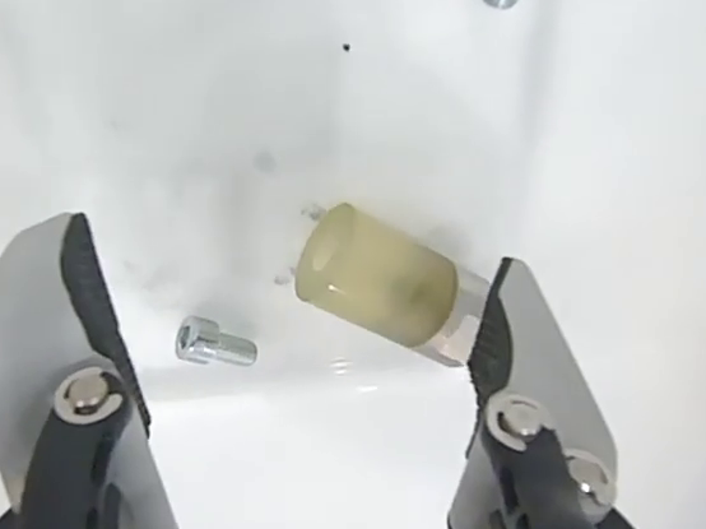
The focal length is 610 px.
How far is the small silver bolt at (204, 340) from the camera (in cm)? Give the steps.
Actual size ≈ 2.2 cm
Edges: (176, 339), (254, 343)
Size in the image = sqrt((254 - 176)^2 + (343 - 339)^2) = 78 px
Depth = focal length * actual size / size in the image = 610 * 2.2 / 78 = 17.2 cm
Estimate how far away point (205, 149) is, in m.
0.139
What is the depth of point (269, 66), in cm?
12.8
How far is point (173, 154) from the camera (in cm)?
13.9
